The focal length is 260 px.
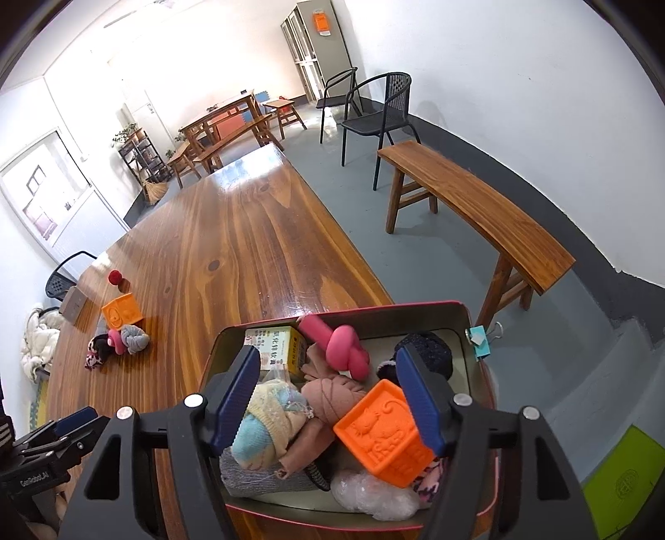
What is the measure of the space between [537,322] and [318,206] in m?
1.084

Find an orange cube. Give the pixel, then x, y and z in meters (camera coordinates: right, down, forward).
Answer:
(385, 434), at (0.035, 0.092, 0.134)

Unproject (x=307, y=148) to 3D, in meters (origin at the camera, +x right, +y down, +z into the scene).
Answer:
(-0.204, -1.408, 2.383)

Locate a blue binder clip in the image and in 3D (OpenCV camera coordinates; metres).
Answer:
(482, 341), at (0.118, 0.043, 0.165)

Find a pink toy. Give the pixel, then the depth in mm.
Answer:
(345, 347), 205 mm

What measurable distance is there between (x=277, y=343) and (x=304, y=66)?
13.902 feet

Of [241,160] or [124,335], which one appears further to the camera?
[241,160]

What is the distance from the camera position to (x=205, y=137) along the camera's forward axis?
3.264 metres

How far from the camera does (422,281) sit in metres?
1.157

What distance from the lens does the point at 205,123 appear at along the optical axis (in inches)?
101.81

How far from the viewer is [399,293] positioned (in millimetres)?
1155

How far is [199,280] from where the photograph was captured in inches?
15.70

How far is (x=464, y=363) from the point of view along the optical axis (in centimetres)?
21.2

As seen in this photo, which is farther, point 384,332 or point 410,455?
point 384,332

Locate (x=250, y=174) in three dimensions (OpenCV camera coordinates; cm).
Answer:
(-20.3, -28.8, 61.0)

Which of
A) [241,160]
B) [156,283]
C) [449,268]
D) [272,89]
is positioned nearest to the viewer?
[156,283]

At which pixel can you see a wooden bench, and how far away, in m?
(478,207), 0.733 m

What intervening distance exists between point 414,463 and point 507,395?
94.4 cm

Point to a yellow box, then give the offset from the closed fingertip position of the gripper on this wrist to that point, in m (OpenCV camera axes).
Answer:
[279,347], offset (-0.045, 0.022, 0.098)

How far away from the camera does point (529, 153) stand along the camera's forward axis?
89.8 centimetres

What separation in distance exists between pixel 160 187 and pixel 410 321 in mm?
3969

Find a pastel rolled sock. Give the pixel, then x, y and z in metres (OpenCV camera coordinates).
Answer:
(270,424), at (-0.035, 0.085, 0.137)

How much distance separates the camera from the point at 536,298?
2.979ft
